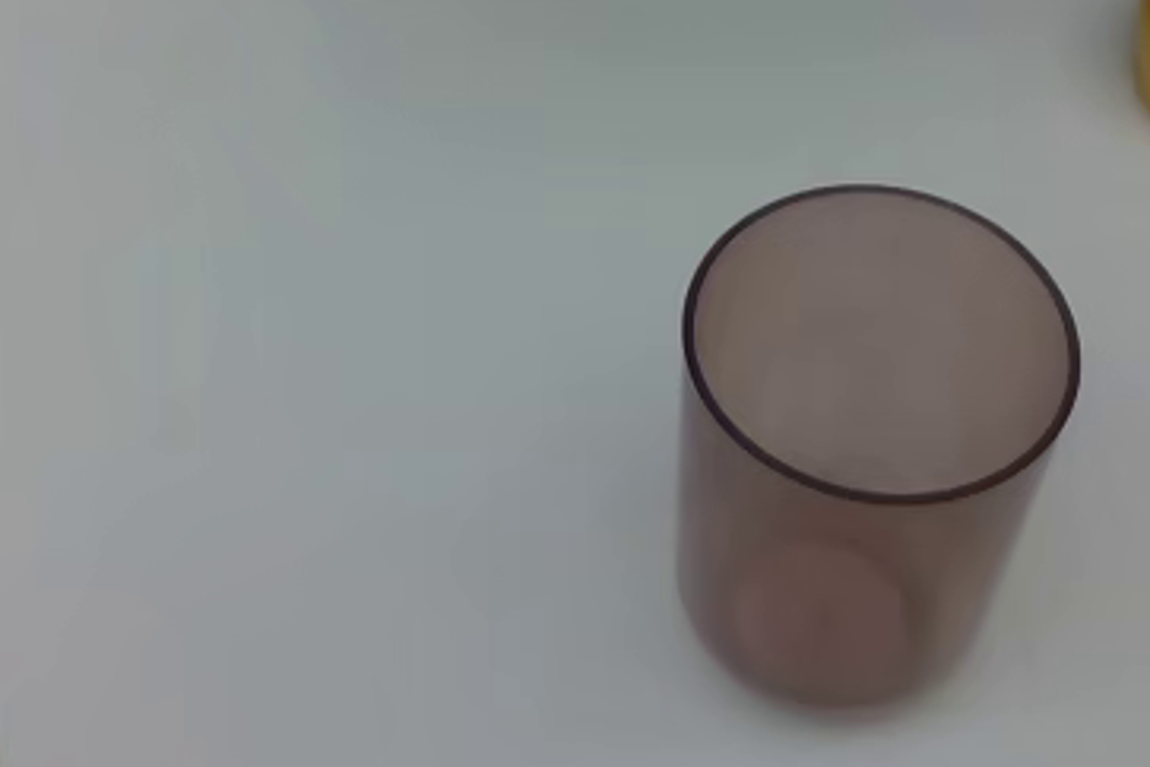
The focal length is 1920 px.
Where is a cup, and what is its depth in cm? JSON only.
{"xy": [875, 442], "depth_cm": 39.5}
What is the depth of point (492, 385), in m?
0.442
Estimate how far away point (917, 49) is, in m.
0.511
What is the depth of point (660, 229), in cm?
47.2
